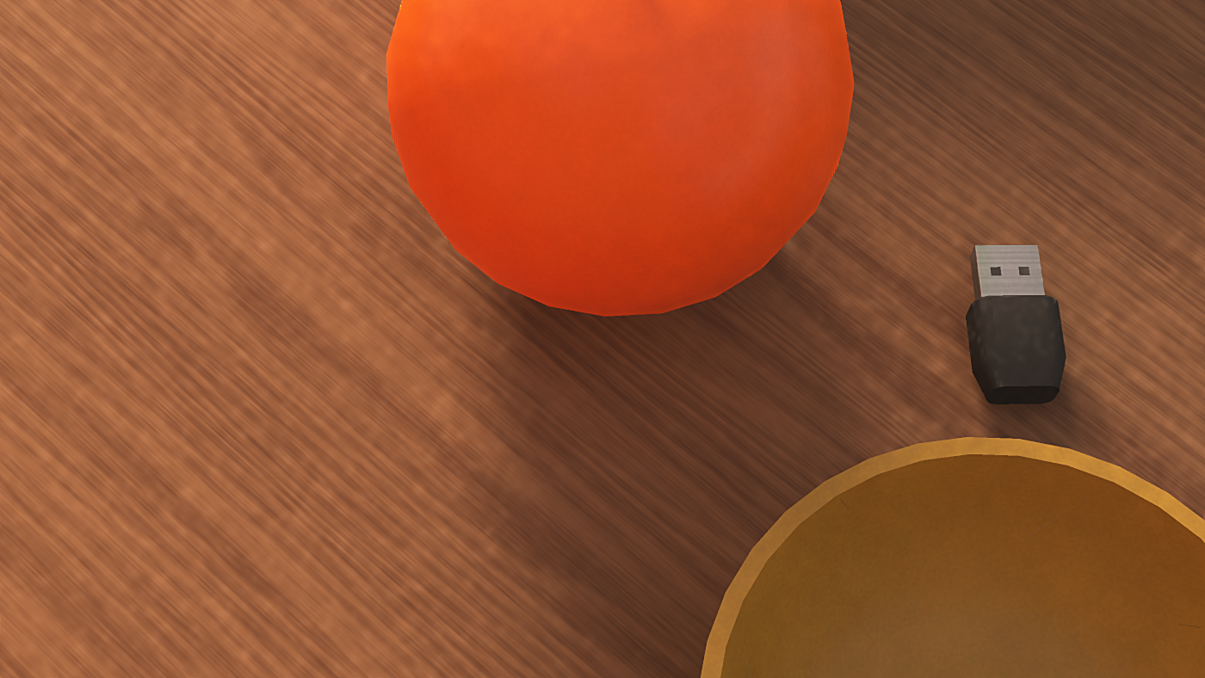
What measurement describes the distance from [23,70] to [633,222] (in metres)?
0.14

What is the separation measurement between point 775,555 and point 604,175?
0.07m

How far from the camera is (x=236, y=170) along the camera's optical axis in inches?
14.20

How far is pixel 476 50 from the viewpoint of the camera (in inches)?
11.63

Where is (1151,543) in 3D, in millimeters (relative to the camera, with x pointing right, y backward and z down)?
(90, -309, 34)

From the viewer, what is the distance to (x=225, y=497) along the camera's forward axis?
0.33 m

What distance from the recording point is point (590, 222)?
298mm

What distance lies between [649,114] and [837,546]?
0.08m

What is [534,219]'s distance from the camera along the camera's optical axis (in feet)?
0.98

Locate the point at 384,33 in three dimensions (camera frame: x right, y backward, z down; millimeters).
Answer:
(-43, -376, -61)

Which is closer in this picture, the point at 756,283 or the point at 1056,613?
the point at 1056,613

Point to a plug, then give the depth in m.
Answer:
[1014,327], 0.340 m

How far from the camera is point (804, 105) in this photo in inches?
11.86

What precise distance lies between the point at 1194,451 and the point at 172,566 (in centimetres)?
18.3

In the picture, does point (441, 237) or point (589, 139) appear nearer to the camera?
point (589, 139)

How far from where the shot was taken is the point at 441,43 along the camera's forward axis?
301 mm

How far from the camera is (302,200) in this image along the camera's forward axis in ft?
1.18

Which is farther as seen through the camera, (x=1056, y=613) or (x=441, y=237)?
(x=441, y=237)
